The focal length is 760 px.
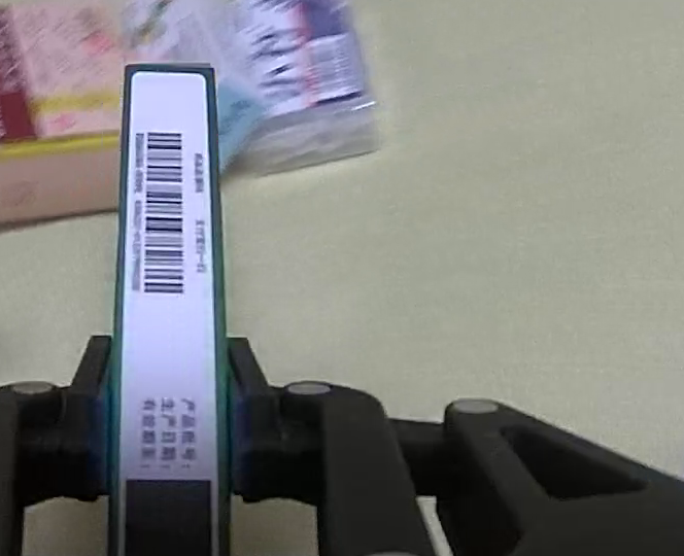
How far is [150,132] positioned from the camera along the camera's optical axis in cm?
13.7

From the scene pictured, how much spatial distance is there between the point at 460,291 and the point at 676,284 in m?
0.086

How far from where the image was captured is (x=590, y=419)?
0.829 ft

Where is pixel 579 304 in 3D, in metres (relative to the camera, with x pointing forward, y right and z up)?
(0.270, 0.087, -0.011)

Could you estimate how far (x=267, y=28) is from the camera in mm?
301

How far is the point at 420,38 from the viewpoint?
339 millimetres

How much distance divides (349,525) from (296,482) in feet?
0.100

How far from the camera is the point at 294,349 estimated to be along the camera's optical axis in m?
0.264

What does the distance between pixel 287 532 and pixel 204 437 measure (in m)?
0.103

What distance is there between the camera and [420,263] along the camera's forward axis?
279 millimetres

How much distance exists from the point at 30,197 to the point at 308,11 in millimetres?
136

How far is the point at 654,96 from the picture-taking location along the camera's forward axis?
0.317 metres

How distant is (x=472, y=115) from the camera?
0.313 meters

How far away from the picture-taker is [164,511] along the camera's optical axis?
0.103m

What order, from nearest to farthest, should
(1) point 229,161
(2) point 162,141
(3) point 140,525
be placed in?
(3) point 140,525
(2) point 162,141
(1) point 229,161

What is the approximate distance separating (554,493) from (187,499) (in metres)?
0.051

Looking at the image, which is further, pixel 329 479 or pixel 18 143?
pixel 18 143

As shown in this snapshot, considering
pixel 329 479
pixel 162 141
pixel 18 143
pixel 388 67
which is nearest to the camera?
pixel 329 479

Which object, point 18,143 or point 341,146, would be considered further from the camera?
point 341,146

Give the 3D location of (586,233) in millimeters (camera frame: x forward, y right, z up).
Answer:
(284, 95, 15)

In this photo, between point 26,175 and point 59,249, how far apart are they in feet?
0.110

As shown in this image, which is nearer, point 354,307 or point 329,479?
point 329,479

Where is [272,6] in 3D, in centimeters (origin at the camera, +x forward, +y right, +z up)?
(30.7, -2.7, 11.4)
